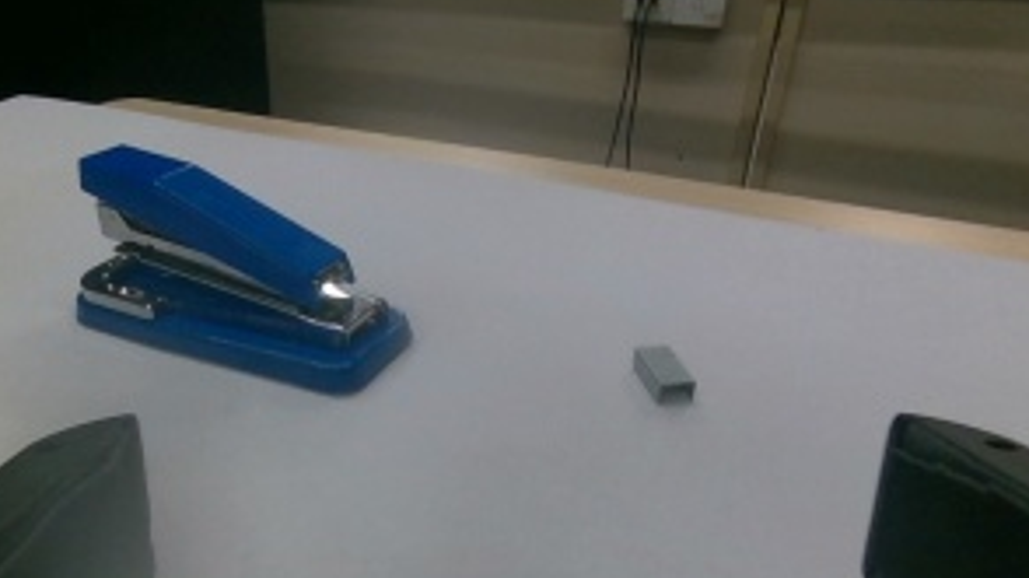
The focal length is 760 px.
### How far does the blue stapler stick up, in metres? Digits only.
0.058

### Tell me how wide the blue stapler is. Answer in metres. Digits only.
0.059

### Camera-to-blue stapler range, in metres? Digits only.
0.282

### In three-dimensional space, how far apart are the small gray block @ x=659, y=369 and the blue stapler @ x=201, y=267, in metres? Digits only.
0.169

